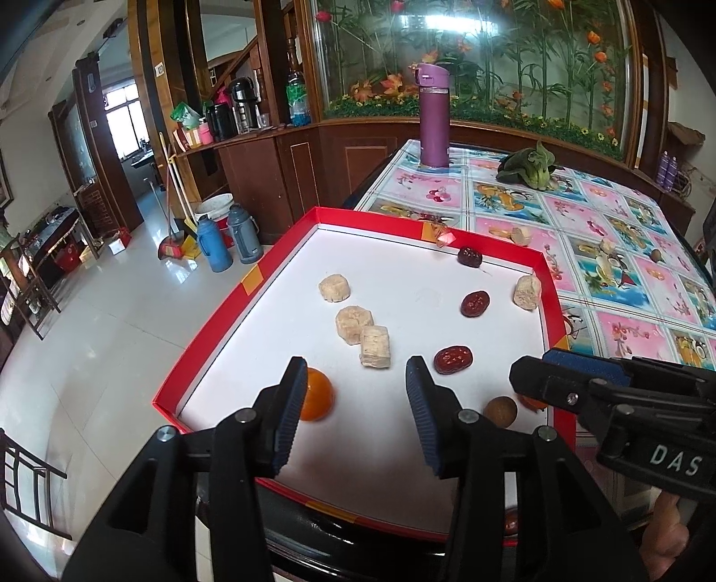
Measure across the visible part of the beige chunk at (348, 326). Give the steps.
Real size ~ 2.6 cm
Edges: (341, 337), (362, 308)
Apparent size = sqrt((362 - 341)**2 + (337 - 308)**2) = 36 px
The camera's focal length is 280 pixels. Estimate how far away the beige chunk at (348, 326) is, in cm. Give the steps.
Depth = focal length * real size / apparent size = 280 * 2.6 / 36 = 20.2 cm
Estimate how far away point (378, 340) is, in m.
0.17
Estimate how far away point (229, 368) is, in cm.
18.9
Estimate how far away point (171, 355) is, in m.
1.12
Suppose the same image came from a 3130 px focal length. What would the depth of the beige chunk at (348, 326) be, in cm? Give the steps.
Depth = focal length * real size / apparent size = 3130 * 2.6 / 36 = 226.1 cm
